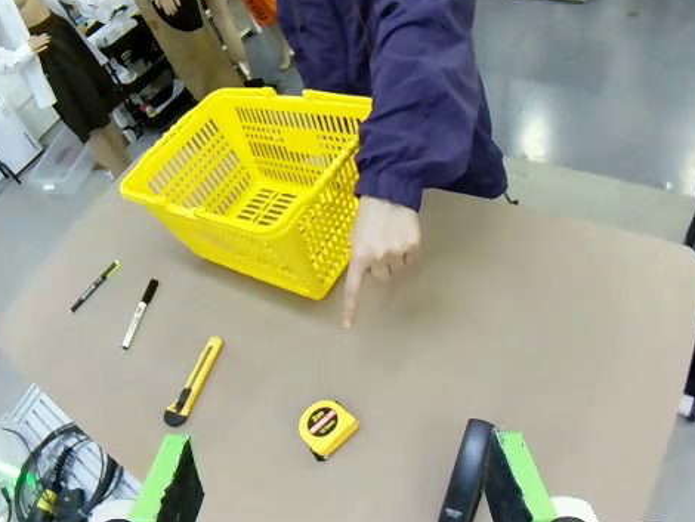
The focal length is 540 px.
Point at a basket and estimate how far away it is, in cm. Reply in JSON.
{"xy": [252, 176], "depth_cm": 95.2}
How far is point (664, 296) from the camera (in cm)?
58.8
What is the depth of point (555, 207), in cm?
192.4
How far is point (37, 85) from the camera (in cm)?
194.2
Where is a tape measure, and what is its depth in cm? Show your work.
Pixel: (327, 423)
Opposite edges: (308, 443), (343, 408)
Apparent size = sqrt((343 - 308)**2 + (443 - 408)**2) = 49 px
Actual size ~ 5.9 cm
Distance from the camera = focal length * actual size / apparent size = 540 * 5.9 / 49 = 65.0 cm
